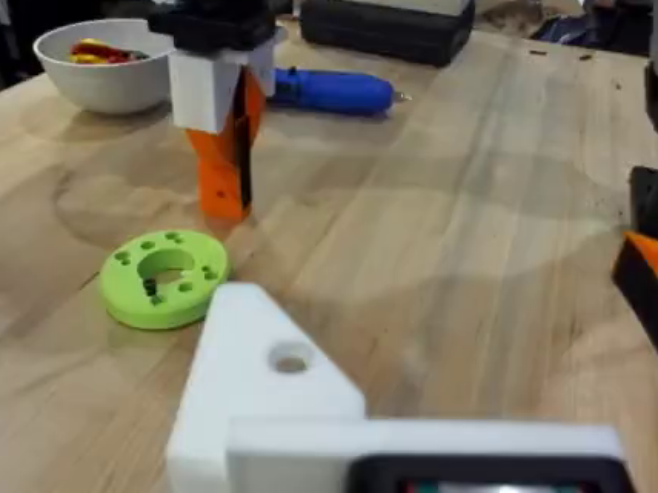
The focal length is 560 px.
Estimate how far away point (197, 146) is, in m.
0.433
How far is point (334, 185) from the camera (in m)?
0.529
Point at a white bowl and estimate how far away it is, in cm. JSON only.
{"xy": [120, 88], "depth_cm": 56.8}
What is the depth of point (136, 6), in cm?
303.5
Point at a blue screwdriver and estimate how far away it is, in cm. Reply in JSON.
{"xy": [322, 91], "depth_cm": 62.9}
